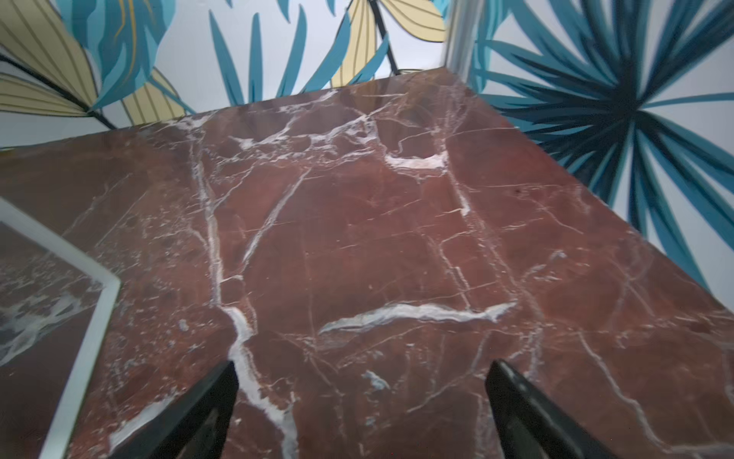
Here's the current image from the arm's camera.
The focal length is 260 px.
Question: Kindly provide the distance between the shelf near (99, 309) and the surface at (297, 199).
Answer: 0.164 meters

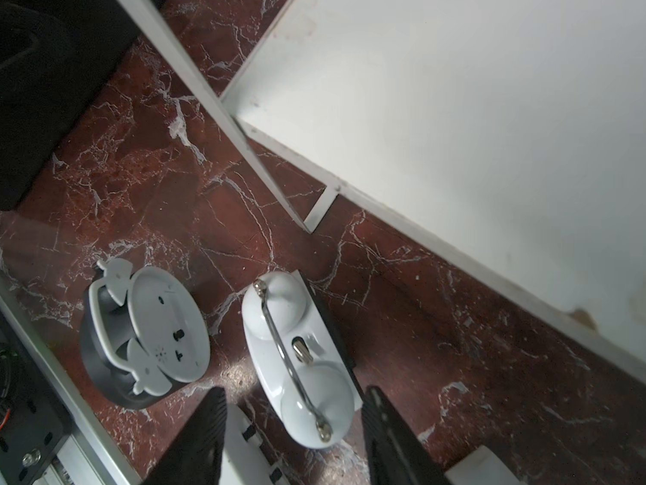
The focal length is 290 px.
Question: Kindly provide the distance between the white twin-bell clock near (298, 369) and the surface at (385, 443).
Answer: 0.073 meters

